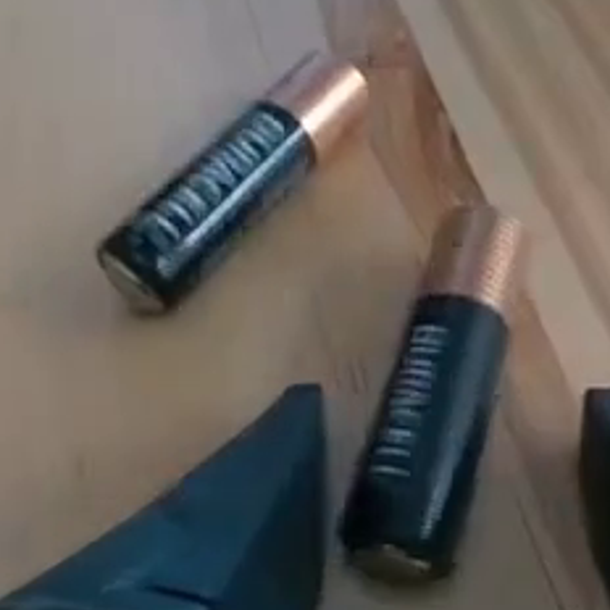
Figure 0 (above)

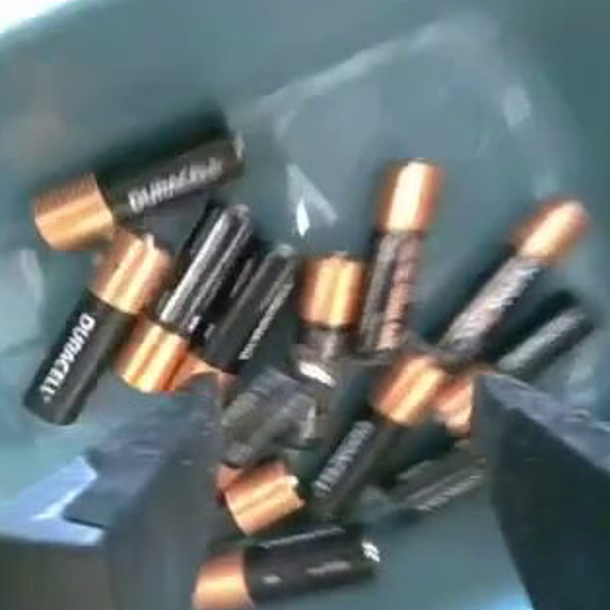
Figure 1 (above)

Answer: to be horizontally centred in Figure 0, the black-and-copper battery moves right.
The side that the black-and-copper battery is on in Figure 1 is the left.
